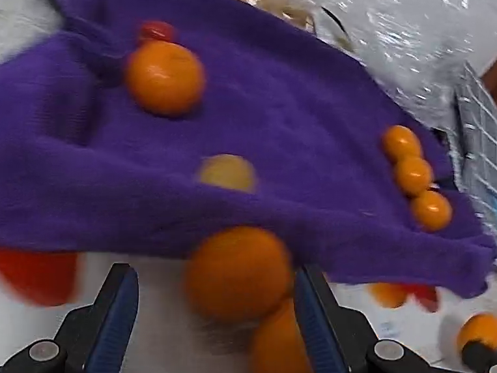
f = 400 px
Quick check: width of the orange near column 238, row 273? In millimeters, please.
Approximately 42 mm.

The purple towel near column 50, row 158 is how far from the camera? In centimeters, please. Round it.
Approximately 12 cm.

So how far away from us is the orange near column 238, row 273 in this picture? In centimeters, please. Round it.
Approximately 14 cm.

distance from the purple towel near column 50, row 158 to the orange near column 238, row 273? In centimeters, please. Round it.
Approximately 8 cm.

